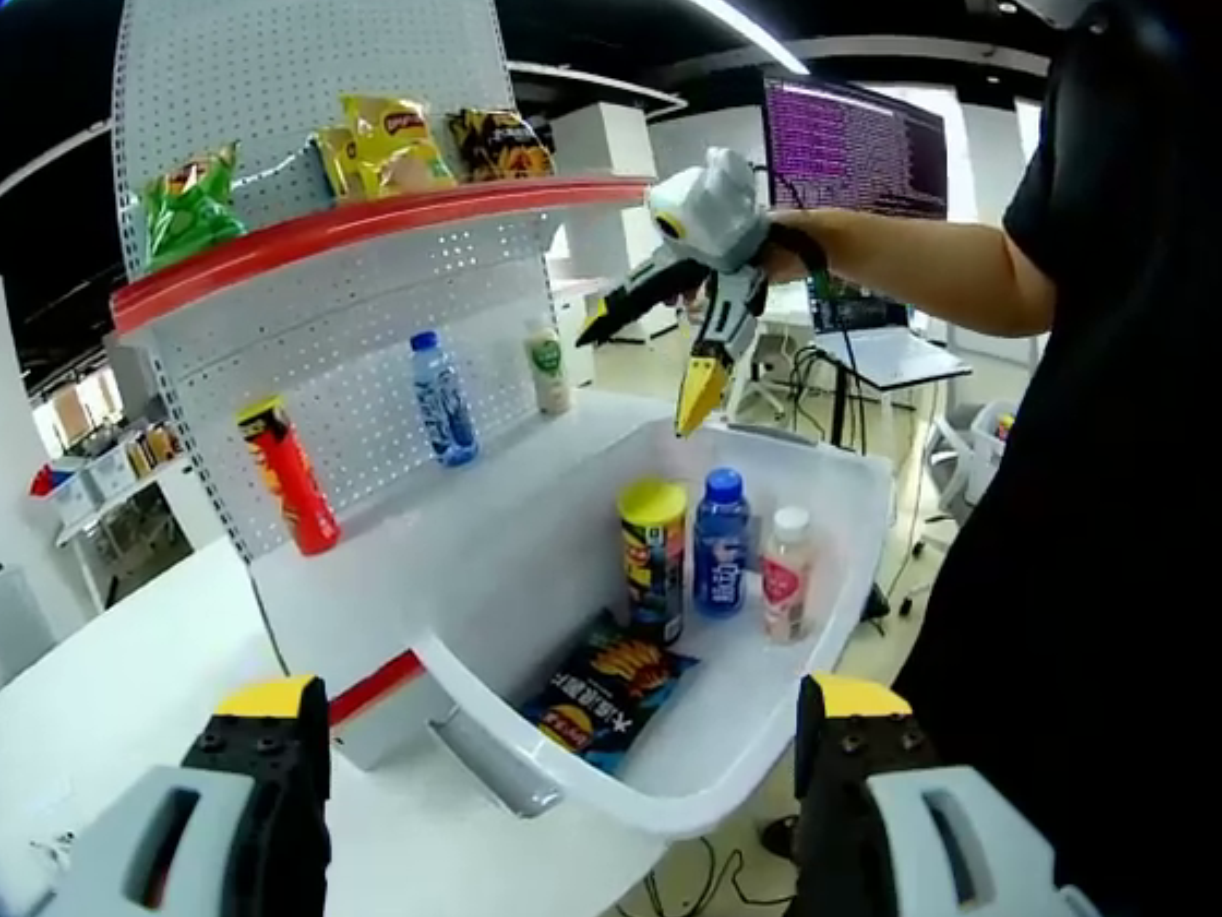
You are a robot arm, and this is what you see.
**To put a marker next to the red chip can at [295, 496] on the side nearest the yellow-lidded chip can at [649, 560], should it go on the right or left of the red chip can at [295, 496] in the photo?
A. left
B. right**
B. right

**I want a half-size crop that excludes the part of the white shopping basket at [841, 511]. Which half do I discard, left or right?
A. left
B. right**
B. right

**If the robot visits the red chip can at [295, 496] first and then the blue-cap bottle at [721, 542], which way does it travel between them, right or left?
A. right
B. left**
A. right

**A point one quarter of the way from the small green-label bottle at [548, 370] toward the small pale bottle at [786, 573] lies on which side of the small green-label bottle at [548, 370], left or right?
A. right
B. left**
A. right

